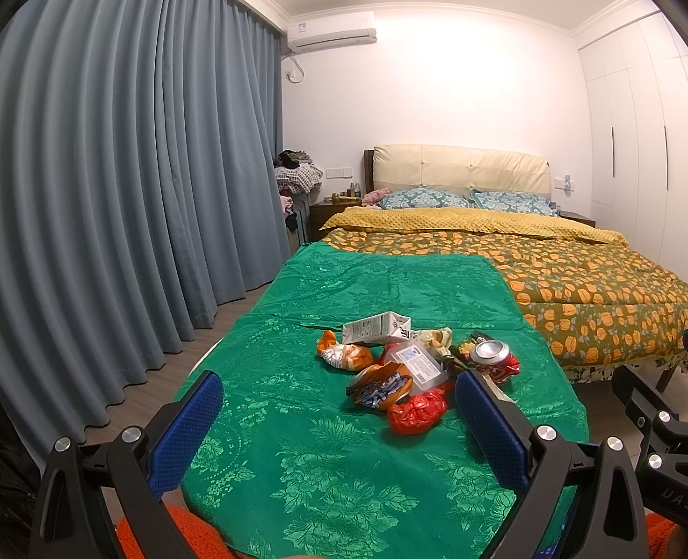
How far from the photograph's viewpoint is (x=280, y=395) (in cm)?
40.9

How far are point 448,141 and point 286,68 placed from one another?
1.783 meters

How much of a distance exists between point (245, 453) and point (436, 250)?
911 mm

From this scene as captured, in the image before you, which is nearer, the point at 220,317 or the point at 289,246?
the point at 220,317

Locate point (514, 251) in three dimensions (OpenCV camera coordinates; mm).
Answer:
(664, -118, 975)

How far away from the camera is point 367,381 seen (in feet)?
1.205

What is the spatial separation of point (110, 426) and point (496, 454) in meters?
1.373

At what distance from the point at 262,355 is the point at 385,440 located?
28.5 centimetres

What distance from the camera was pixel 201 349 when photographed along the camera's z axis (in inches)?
54.09

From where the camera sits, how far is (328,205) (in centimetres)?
257.5

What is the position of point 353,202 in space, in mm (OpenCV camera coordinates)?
(86, -703, 2562)

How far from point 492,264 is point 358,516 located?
0.818m

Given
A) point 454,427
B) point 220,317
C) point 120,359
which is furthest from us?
point 220,317

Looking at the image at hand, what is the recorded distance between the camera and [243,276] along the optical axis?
192.8 centimetres

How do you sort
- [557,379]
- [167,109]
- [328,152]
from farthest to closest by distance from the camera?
1. [328,152]
2. [167,109]
3. [557,379]

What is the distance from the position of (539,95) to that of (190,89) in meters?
2.873

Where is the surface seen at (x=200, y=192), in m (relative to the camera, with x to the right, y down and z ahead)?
(-0.846, -0.529, 1.493)

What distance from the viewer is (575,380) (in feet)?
2.241

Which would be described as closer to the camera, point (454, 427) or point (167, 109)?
point (454, 427)

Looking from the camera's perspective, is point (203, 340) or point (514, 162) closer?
point (203, 340)

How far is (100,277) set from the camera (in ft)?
2.853

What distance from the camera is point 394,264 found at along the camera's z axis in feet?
2.989

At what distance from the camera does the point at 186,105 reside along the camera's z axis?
4.160ft
